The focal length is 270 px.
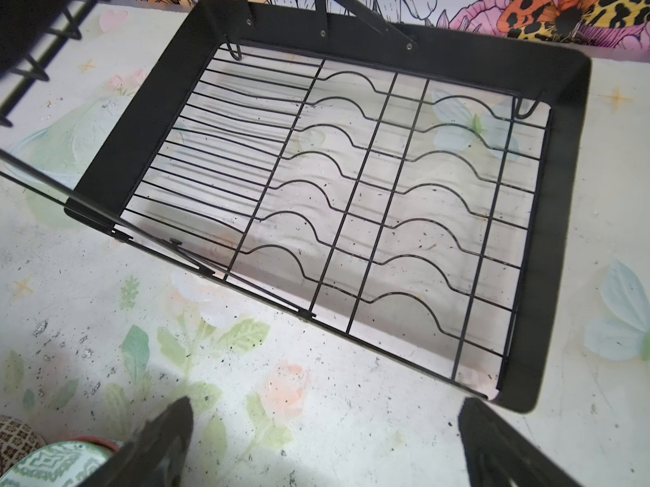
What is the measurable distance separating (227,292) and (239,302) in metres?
0.02

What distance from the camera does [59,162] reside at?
1.239 ft

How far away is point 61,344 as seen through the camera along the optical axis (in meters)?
0.29

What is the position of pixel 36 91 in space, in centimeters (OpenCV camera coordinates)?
(-44.2, -21.9, 43.4)

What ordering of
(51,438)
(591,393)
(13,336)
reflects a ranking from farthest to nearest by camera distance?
(13,336)
(51,438)
(591,393)

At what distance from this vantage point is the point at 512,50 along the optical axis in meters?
0.26

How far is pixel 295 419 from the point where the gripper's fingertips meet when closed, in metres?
0.17

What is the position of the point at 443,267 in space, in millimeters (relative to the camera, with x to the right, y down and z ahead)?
(111, 22, 254)

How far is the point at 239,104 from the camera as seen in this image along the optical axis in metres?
0.34

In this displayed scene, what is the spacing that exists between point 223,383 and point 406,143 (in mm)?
290

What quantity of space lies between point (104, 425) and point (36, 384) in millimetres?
95

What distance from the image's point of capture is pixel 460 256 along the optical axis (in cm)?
25.6

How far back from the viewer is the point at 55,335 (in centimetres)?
29.5

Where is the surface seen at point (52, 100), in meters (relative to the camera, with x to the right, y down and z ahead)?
(-0.407, -0.200, 0.421)

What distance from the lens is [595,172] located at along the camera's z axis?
10.77 inches

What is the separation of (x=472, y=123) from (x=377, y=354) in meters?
0.24

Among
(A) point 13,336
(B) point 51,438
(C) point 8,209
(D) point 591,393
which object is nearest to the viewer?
(D) point 591,393

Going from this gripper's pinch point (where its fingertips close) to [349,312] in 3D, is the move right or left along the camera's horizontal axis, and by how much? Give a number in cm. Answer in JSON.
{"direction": "right", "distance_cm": 2.3}

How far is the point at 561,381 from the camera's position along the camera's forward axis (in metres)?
0.22

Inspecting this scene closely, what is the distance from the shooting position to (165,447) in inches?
2.93

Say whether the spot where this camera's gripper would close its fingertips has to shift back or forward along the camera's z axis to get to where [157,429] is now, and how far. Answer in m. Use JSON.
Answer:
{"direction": "back", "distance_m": 0.017}

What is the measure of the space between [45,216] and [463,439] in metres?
0.49

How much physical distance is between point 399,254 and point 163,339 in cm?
25.1

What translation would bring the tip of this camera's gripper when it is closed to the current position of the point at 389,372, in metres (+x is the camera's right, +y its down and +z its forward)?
(0.058, 0.053, 0.146)

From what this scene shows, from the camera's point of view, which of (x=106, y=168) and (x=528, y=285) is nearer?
(x=528, y=285)

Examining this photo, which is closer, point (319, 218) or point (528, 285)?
point (528, 285)

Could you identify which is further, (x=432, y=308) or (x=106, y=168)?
(x=106, y=168)
